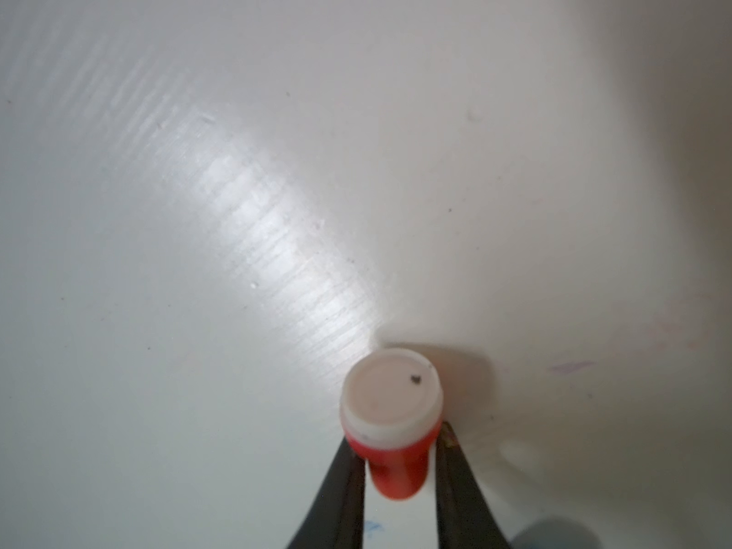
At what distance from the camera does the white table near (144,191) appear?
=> 96 millimetres
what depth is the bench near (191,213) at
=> 95 millimetres
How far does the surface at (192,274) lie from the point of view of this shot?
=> 101 millimetres
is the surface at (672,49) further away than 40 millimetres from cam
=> yes
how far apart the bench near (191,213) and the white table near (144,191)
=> 15 millimetres
